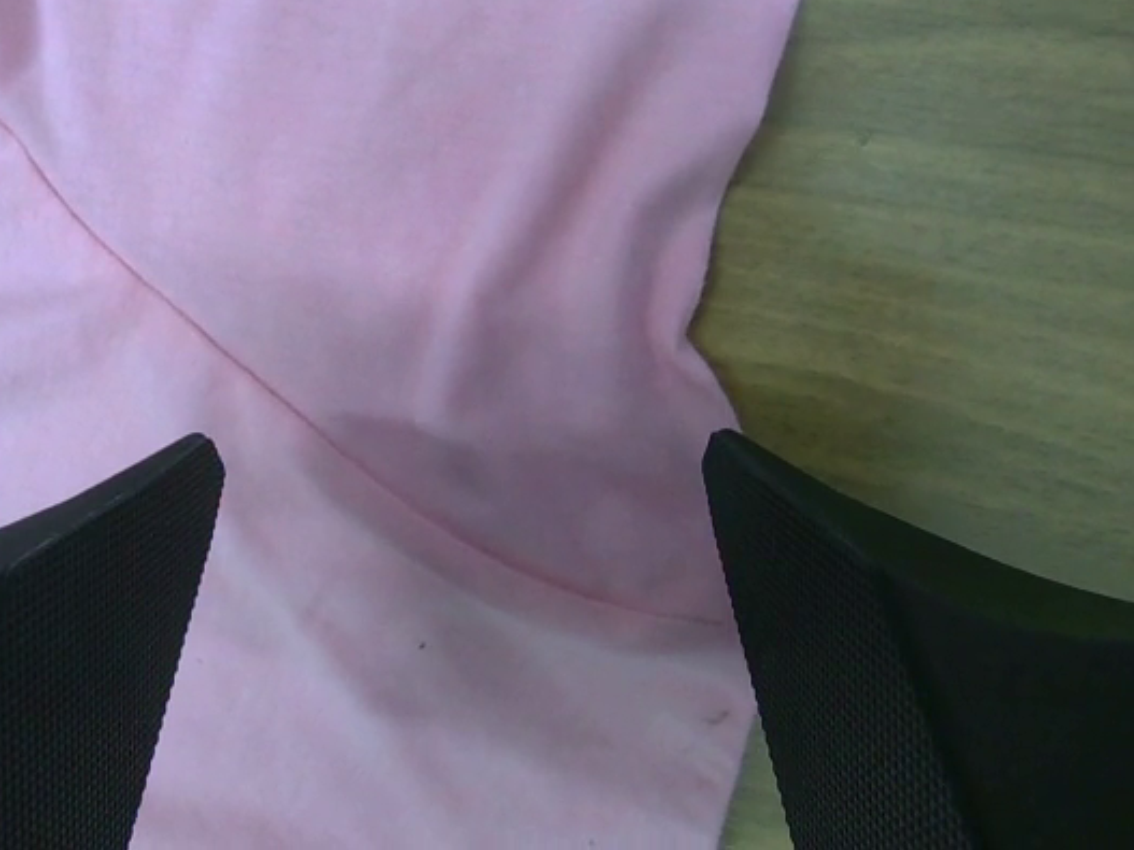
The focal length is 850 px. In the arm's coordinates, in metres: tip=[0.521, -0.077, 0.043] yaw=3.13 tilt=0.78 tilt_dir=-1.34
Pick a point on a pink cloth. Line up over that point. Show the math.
Pink cloth: pixel (315, 143)
Where the gripper would land: (489, 424)
Gap right in the image: about -0.036 m
Gap up in the image: about 0.057 m
Image right, in the arm's axes = (cos(yaw), sin(yaw)) = (cos(3.13), sin(3.13)) = (-1.000, 0.012)
Image up, in the arm's axes = (-sin(yaw), cos(yaw)) = (-0.012, -1.000)
Move = gap right * image right + gap up * image up = -0.036 * (-1.000, 0.012) + 0.057 * (-0.012, -1.000) = (0.035, -0.057) m
Goal = tip + move = (0.521, -0.077) + (0.035, -0.057) = (0.556, -0.134) m
Distance to move = sqrt(0.035^2 + (-0.057)^2) = 0.067 m
Lined up already (within 0.02 m)? 0.067 >= 0.02, so no
